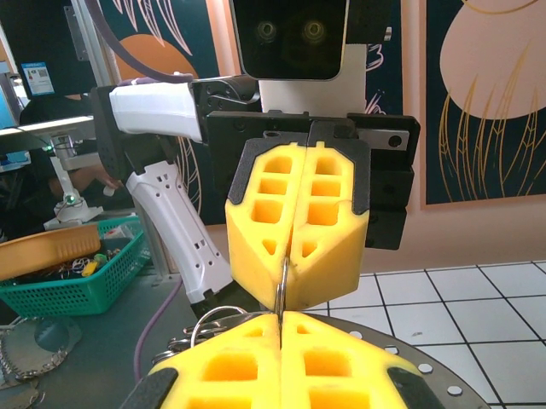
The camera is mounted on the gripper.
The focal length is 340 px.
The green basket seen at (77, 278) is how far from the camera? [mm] Approx. 695 mm
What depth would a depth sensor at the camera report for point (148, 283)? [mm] Approx. 807 mm
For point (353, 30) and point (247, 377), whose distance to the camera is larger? Point (353, 30)
